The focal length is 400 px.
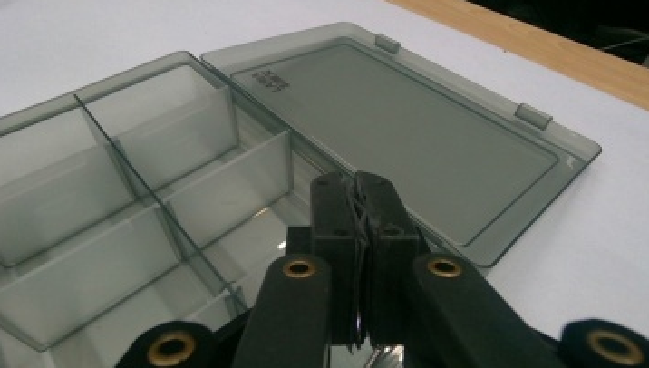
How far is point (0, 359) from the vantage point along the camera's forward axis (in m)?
0.120

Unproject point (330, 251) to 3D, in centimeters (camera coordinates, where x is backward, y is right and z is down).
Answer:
(-7.6, 0.1, 1.3)

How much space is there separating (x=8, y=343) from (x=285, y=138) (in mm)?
126

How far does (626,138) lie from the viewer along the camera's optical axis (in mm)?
242

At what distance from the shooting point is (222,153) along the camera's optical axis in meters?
0.224

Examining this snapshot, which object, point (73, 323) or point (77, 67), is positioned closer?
point (73, 323)

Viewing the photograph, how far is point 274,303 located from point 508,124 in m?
0.232

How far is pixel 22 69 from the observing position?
284 mm

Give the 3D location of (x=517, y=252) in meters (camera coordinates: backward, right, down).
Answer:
(-0.188, 0.091, 0.032)

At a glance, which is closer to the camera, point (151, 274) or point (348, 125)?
point (151, 274)

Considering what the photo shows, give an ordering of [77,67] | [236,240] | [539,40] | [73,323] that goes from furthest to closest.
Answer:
[539,40] > [77,67] > [236,240] > [73,323]

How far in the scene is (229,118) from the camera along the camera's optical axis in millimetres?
213

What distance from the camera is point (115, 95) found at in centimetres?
20.6

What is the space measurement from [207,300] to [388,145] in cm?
13.1

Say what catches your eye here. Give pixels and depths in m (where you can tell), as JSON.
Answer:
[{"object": "open organiser box", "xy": [96, 200], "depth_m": 0.185}, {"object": "screw", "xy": [370, 363]}]

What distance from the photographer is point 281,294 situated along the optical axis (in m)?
0.063

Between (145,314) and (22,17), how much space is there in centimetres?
32.7

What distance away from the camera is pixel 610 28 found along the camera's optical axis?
63.24 inches
